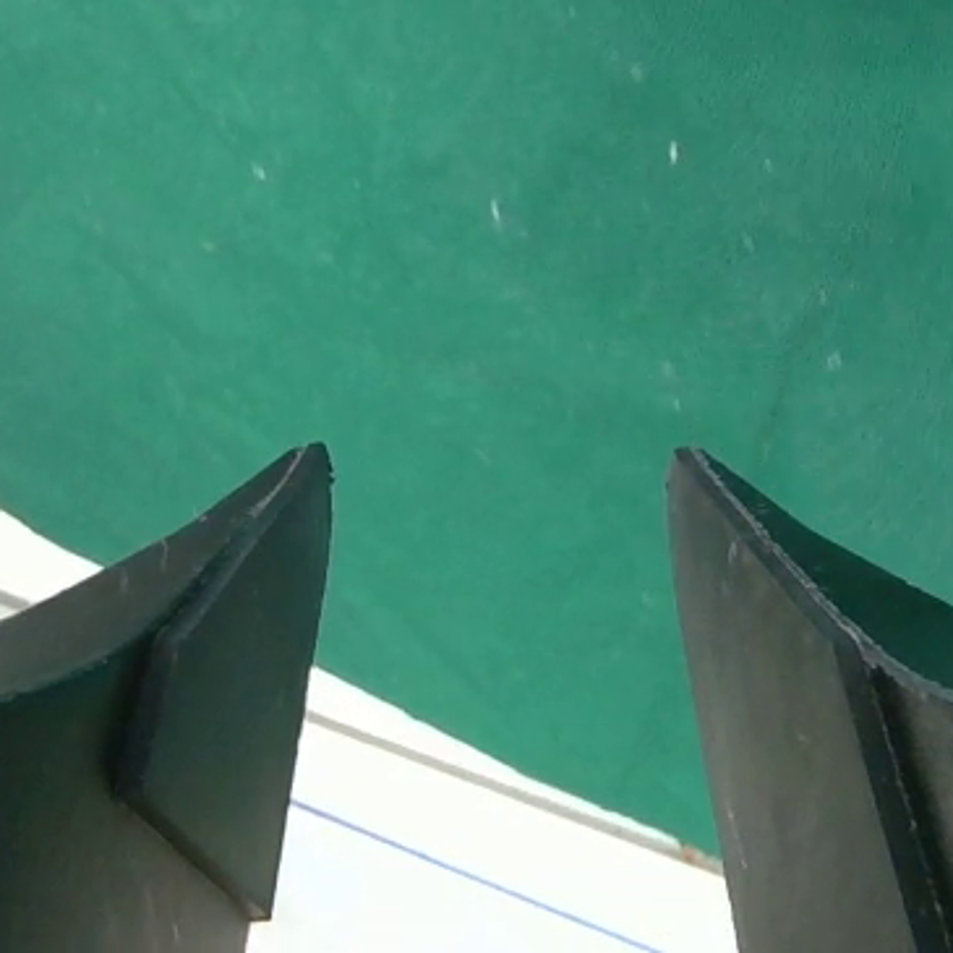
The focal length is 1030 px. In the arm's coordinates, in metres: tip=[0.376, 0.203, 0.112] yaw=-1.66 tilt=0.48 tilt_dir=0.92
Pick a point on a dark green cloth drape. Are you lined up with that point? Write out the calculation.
Dark green cloth drape: at (695, 92)
Spot straight below the gripper: (682, 186)
Gap right in the picture ≈ 0.000 m
Gap up in the picture ≈ 0.021 m
Picture right, in the arm's axes = (cos(yaw), sin(yaw)) = (cos(-1.66), sin(-1.66)) = (-0.089, -0.996)
Picture up, in the arm's axes = (-sin(yaw), cos(yaw)) = (0.996, -0.089)
Move = gap right × picture right + gap up × picture up = 0.000 × (-0.089, -0.996) + 0.021 × (0.996, -0.089) = (0.021, -0.002) m
Target = tip + move = (0.376, 0.203) + (0.021, -0.002) = (0.397, 0.201) m
Length of the move = √(0.021² + (-0.002)²) = 0.021 m
Lined up (within 0.02 m)? 0.021 ≥ 0.02, so no
